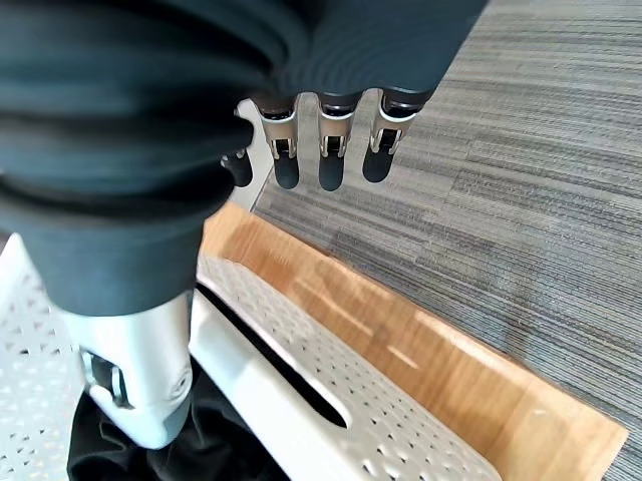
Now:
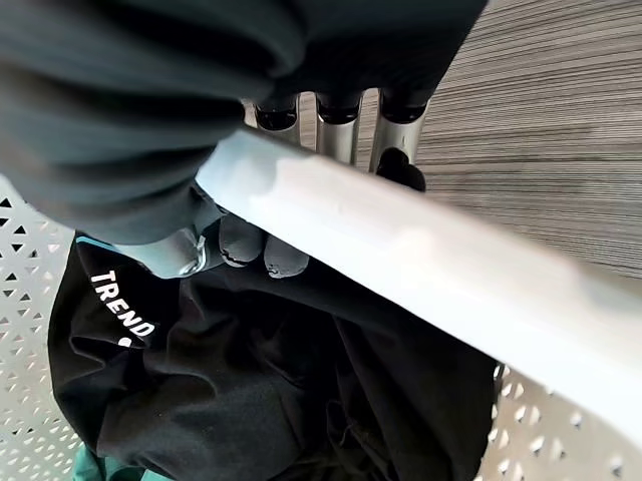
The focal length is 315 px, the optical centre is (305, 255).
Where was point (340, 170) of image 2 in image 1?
moved
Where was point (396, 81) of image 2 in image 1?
on the gripper
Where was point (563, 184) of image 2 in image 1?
out of view
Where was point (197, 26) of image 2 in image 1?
on the gripper
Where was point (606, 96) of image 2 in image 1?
out of view
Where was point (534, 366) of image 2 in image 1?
out of view
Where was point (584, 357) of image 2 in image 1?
out of view
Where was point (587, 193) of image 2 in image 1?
out of view
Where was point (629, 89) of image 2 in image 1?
out of view
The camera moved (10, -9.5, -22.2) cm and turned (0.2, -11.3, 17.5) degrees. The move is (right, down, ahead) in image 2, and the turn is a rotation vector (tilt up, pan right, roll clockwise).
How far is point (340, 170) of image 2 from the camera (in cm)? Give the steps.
In image 1: it moved, so can't triangulate
Depth: about 7.2 cm
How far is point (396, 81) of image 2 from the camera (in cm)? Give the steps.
In image 1: it moves with the camera, so can't triangulate
Depth: about 8.2 cm
